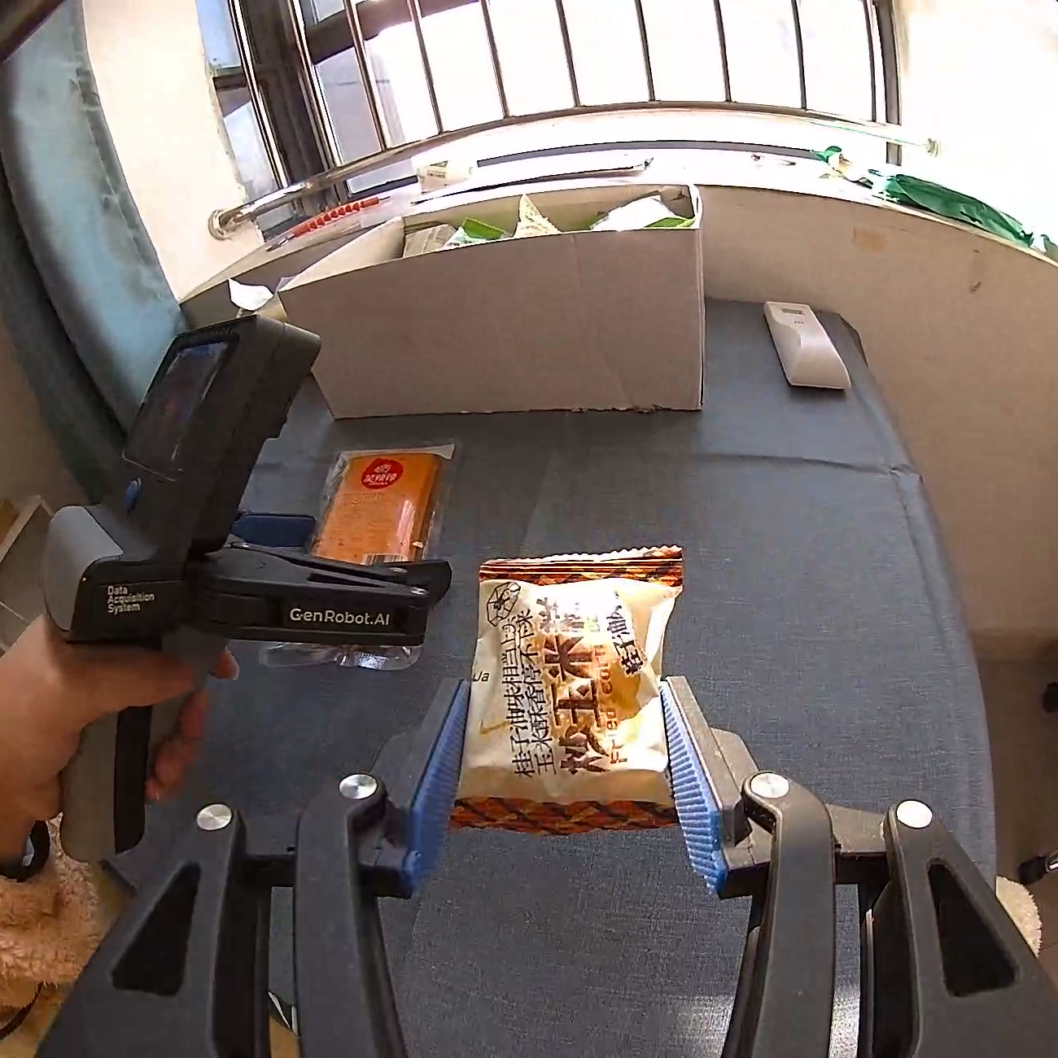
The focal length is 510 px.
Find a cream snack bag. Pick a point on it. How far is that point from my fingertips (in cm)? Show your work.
Where the fingertips would meet: pixel (567, 703), depth ≈ 12.9 cm
Cream snack bag: pixel (566, 747), depth ≈ 10.5 cm
Ahead = object depth - fingertip depth = 10.5 - 12.9 = -2.4 cm
Right of the fingertips ≈ 0.0 cm
Down from the fingertips ≈ 0.3 cm
Distance = √(ahead² + right² + down²) = √((-2.4)² + 0.0² + 0.3²) = 2.4 cm
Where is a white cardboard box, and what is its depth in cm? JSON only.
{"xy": [575, 317], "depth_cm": 26.2}
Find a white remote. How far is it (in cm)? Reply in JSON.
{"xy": [806, 351], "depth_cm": 29.1}
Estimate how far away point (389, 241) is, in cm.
38.6
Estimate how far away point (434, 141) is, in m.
0.64
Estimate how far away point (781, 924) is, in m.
0.05
